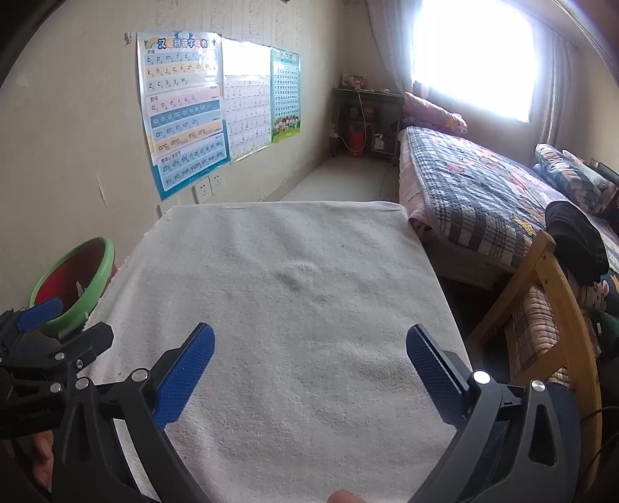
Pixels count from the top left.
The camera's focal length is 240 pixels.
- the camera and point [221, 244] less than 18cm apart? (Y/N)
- N
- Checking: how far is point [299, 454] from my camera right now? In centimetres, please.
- 15.9cm
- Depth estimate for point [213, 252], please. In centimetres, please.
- 36.8cm
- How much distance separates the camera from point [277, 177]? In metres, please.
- 1.388m
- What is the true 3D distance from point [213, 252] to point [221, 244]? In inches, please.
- 0.9in
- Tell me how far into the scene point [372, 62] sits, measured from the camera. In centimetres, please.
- 177.9cm
